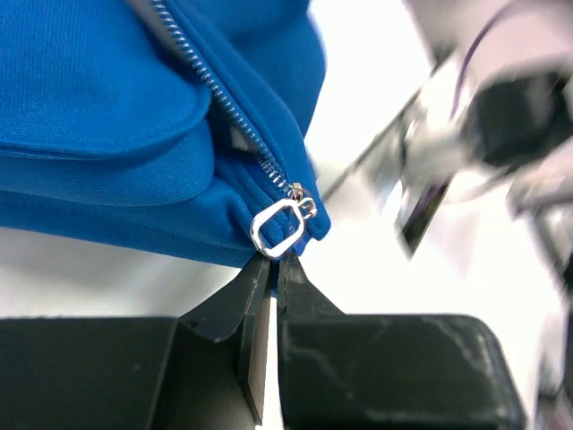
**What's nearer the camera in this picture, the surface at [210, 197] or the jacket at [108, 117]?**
The jacket at [108, 117]

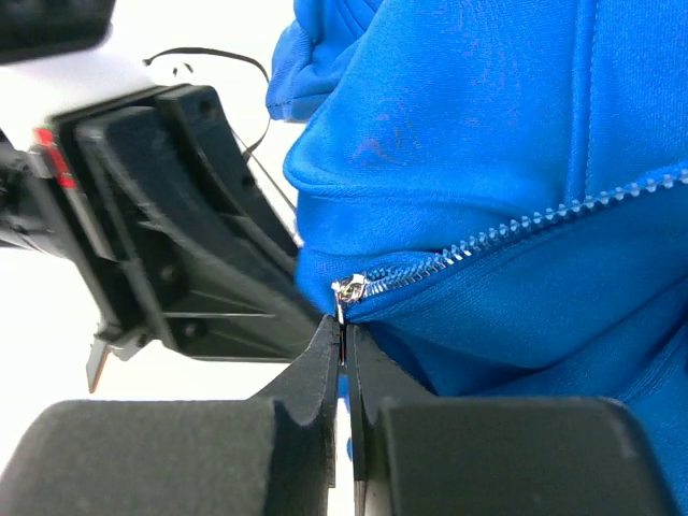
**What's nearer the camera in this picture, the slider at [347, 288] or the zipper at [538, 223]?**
The zipper

